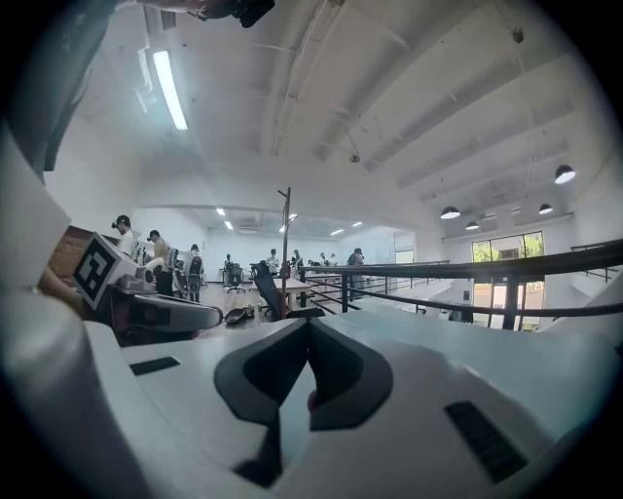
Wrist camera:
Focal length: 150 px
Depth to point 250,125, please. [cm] 214.9 cm
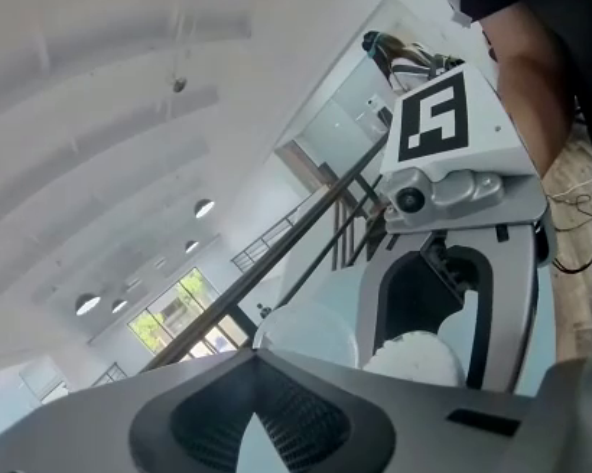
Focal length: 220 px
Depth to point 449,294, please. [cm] 13.2 cm
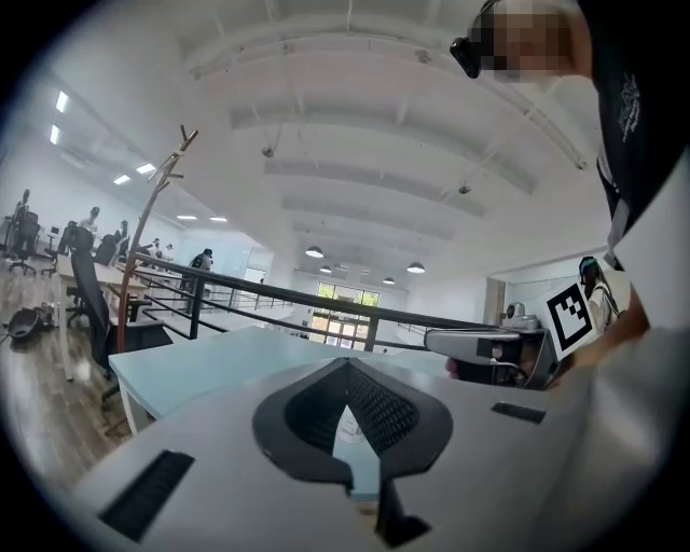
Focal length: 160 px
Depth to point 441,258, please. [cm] 553.2 cm
